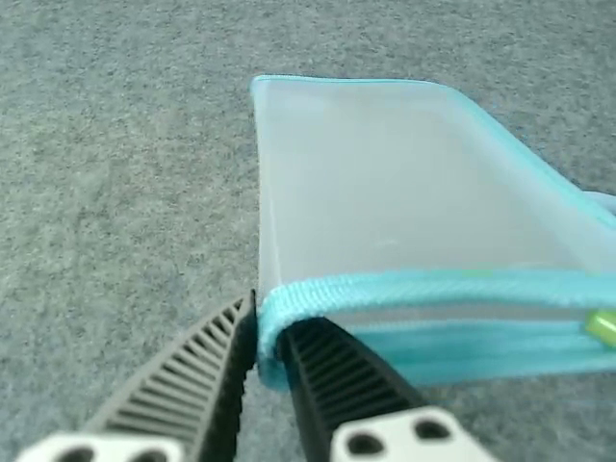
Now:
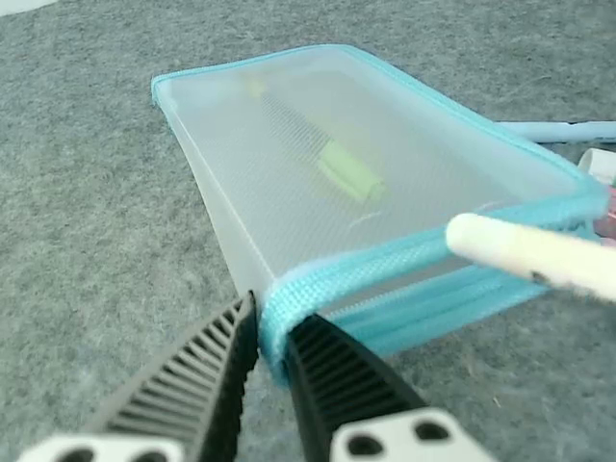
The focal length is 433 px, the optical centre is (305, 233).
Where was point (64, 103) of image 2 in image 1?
[198, 76]
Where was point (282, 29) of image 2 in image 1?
[415, 51]
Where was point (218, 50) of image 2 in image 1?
[350, 58]
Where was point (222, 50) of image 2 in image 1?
[354, 59]
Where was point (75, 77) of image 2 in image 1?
[212, 54]
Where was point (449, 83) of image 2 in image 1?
[578, 143]
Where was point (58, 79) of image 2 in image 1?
[196, 52]
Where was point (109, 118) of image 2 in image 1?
[237, 100]
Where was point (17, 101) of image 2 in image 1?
[155, 64]
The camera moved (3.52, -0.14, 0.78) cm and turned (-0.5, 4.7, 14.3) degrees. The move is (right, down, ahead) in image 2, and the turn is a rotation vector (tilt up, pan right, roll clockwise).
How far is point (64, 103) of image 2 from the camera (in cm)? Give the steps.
Match in image 1: (198, 76)
Lens distortion: small
Without the rotation = (198, 76) rotated by (0.5, -4.7, -14.3) degrees = (122, 104)
Disparity in x = 122 - 64 = 58 px
Pixels from centre = 122 - 305 = -183 px
Depth = (focal length × move right - pixels from centre × move ahead) / disparity = (433 × 3.52 - (-183) × 0.78) / 58 = (1524.16 - (-142.74)) / 58 = 1666.9 / 58 = 28.7 cm
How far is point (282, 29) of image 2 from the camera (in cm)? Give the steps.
Match in image 1: (415, 51)
Lens distortion: small
Without the rotation = (415, 51) rotated by (0.5, -4.7, -14.3) degrees = (331, 32)
Disparity in x = 331 - 282 = 49 px
Pixels from centre = 331 - 305 = 26 px
Depth = (focal length × move right - pixels from centre × move ahead) / disparity = (433 × 3.52 - 26 × 0.78) / 49 = (1524.16 - 20.28) / 49 = 1503.88 / 49 = 30.7 cm
